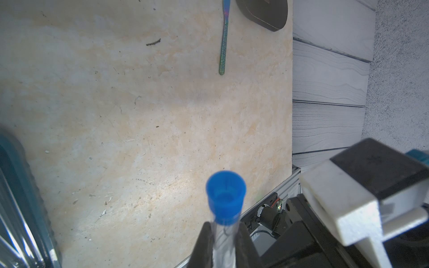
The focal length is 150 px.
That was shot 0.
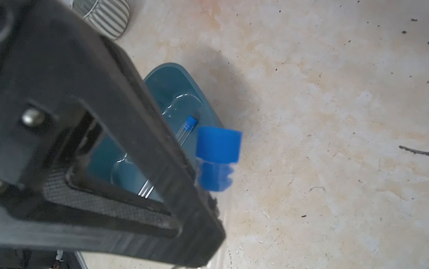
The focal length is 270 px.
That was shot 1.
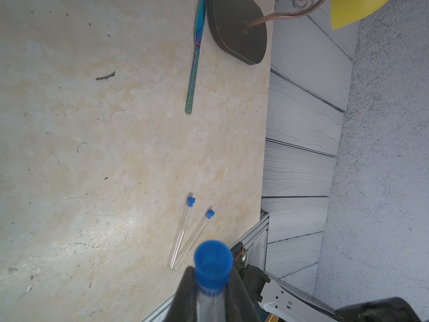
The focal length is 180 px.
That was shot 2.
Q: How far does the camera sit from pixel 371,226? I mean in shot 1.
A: about 11.2 inches
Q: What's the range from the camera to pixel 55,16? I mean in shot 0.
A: about 7.5 inches
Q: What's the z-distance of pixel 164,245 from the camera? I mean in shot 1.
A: about 3.3 inches
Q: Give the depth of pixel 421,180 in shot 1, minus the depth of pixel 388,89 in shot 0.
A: -7.0 inches
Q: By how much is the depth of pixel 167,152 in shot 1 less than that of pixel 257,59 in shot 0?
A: 14.2 inches
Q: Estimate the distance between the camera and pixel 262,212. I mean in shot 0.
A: about 19.9 inches
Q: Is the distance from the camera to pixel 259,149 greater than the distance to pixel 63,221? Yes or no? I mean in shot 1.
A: yes
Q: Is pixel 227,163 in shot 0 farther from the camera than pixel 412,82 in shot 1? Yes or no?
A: yes
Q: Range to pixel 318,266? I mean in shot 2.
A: about 27.6 inches
